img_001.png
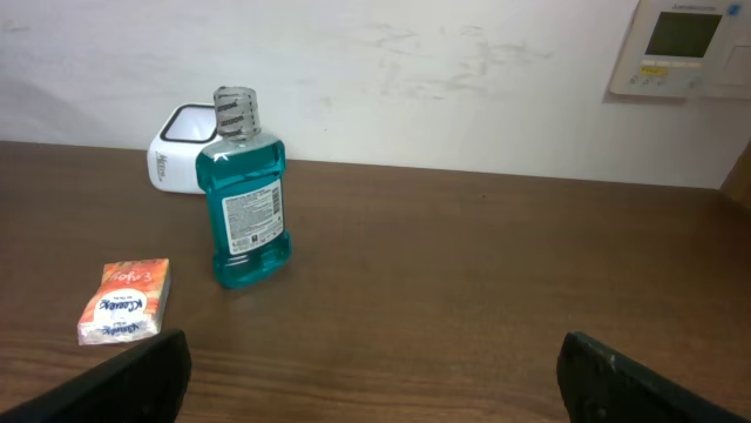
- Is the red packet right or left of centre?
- left
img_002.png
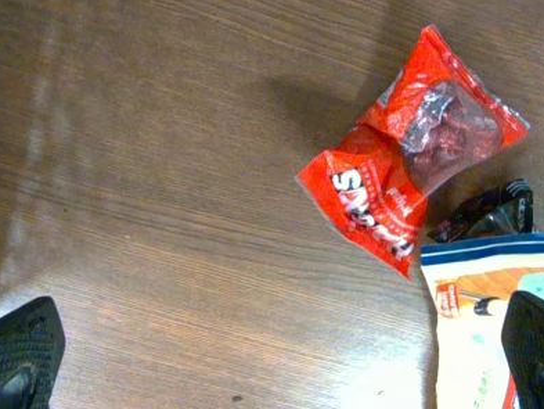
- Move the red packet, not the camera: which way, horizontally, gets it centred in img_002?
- left
